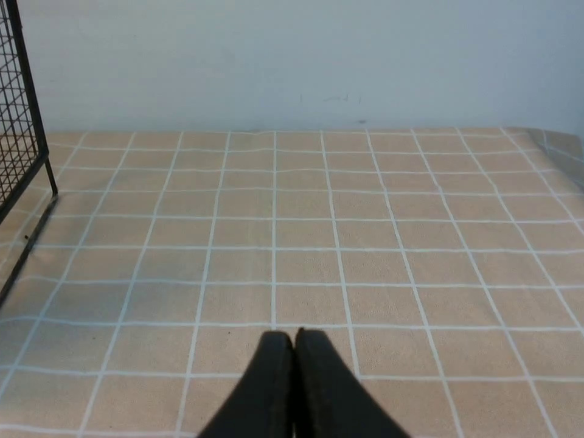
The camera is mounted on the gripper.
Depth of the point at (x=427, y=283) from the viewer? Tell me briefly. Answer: Its depth is about 41.9 cm.
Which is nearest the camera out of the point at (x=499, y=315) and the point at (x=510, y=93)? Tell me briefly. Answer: The point at (x=499, y=315), it seems.
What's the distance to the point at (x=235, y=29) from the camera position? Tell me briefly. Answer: The point at (x=235, y=29) sits about 55.7 cm away.
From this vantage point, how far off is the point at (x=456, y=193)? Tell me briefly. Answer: Approximately 52.4 cm.
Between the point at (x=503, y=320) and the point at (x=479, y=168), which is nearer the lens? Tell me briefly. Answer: The point at (x=503, y=320), I think.
